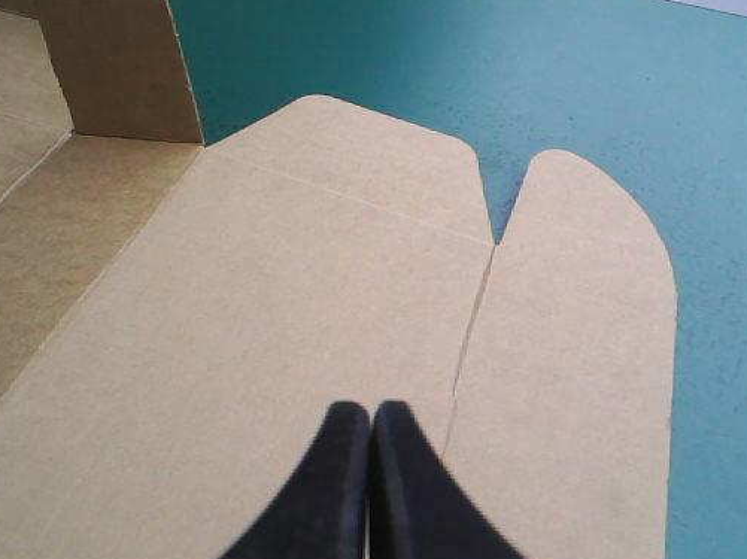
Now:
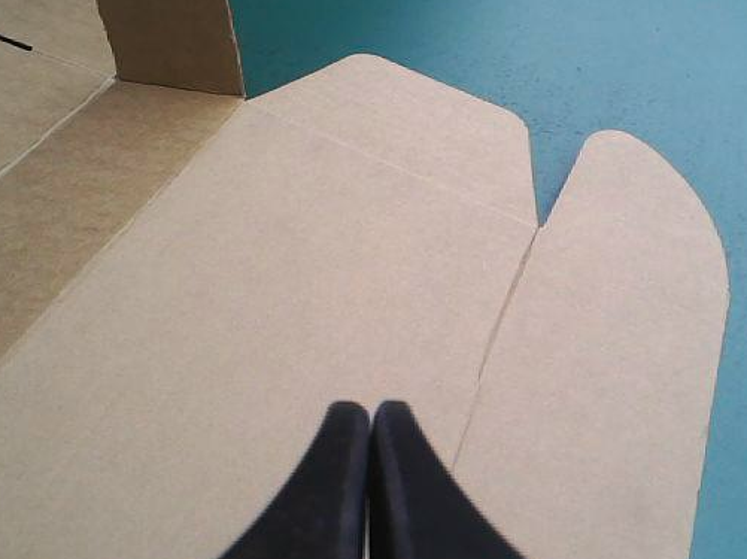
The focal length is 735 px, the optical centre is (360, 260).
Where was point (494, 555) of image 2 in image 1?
on the gripper
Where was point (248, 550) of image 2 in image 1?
on the gripper
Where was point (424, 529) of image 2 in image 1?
on the gripper
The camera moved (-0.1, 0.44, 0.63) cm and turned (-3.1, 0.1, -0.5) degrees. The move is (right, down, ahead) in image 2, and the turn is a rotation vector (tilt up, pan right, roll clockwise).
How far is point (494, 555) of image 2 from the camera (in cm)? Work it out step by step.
Match in image 1: it moves with the camera, so can't triangulate
Depth by eye ≈ 7.7 cm
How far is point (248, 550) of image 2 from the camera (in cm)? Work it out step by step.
Match in image 1: it moves with the camera, so can't triangulate
Depth by eye ≈ 7.7 cm
